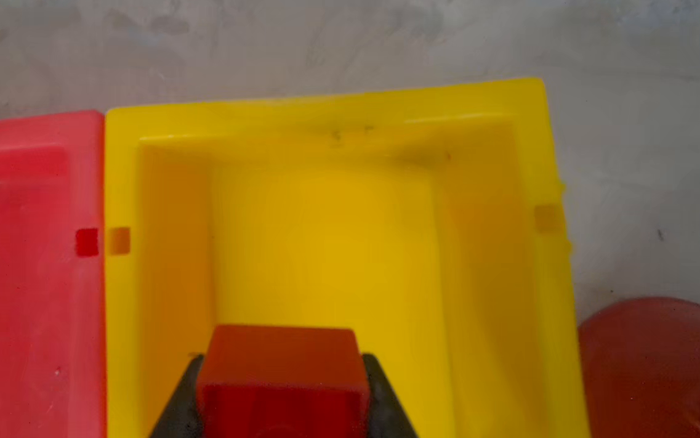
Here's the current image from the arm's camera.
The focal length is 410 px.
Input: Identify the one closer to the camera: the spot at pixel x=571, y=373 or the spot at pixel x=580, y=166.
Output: The spot at pixel x=571, y=373.
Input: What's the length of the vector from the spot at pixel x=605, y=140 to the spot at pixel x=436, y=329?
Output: About 4.2 inches.
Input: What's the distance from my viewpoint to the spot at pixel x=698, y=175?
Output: About 8.0 inches.
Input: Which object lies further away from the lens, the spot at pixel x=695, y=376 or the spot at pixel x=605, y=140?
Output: The spot at pixel x=605, y=140.
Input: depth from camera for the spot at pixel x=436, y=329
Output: About 7.4 inches.
